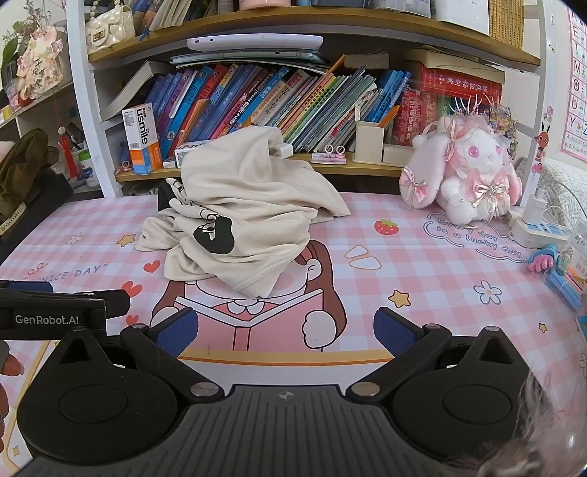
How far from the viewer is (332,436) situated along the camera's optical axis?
1.61 inches

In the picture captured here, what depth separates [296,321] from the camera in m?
0.255

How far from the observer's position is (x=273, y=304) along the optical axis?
0.898 ft

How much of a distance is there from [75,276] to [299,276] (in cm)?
32.4

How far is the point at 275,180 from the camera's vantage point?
0.350 meters

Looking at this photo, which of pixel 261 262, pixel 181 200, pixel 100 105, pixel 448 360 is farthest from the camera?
pixel 100 105

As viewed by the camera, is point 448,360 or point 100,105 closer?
point 448,360

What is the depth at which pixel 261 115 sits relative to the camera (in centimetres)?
48.8

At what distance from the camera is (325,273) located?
0.307 meters

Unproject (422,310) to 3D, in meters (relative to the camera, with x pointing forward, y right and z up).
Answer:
(0.253, 0.144, -0.068)

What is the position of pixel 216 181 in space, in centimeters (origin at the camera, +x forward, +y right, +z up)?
(31.3, -8.0, 7.6)

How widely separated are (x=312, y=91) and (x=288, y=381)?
1.530 ft

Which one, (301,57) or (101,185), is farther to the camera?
(101,185)

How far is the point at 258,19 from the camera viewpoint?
1.091 feet

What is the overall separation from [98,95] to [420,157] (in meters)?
0.642

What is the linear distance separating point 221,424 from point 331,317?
0.224m

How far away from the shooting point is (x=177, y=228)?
0.338 m
